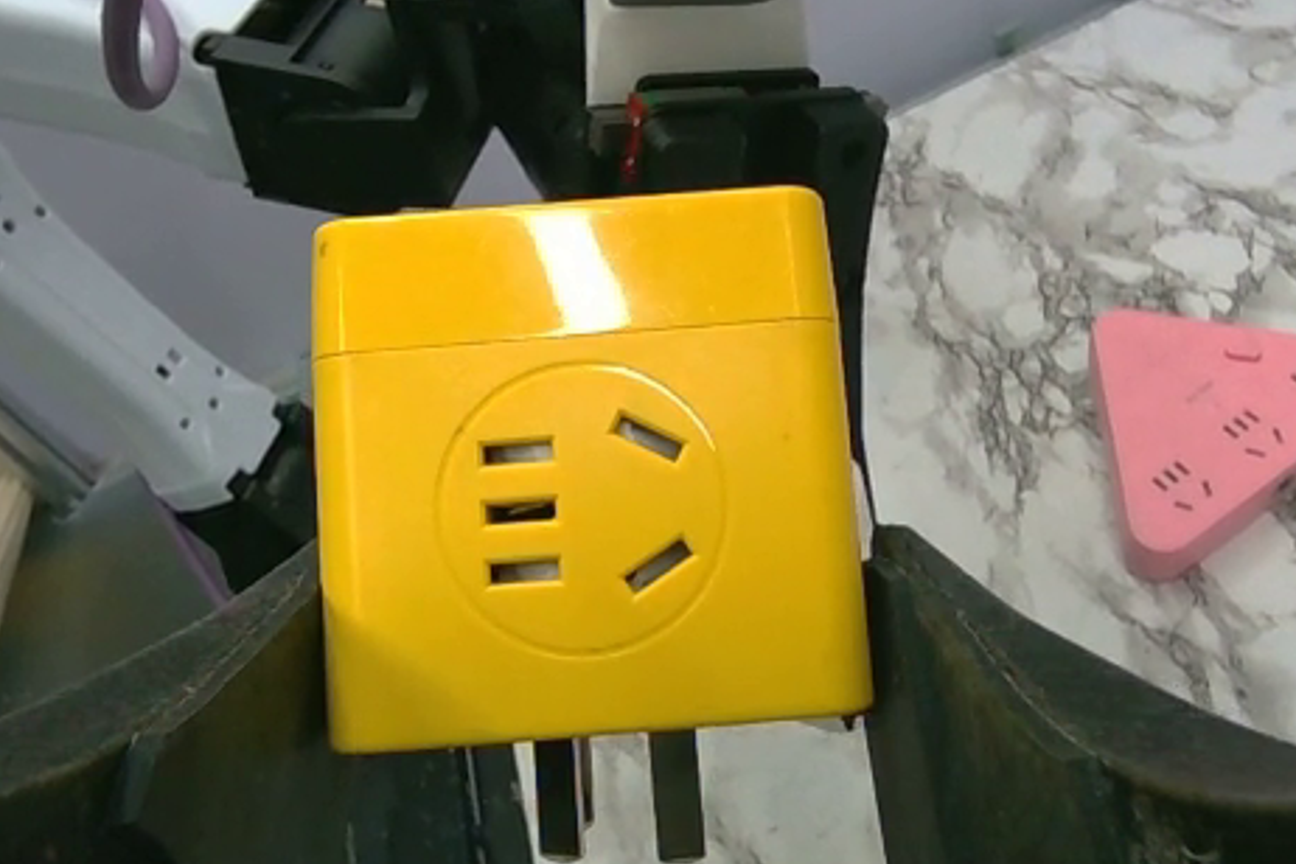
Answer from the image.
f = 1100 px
- Which has the lower depth value, the pink triangular power strip or the yellow cube socket? Tell me briefly.
- That would be the yellow cube socket.
- Estimate the yellow cube socket's real width, not how big it looks in the image. Round it. Tell me briefly.
- Looks like 6cm.
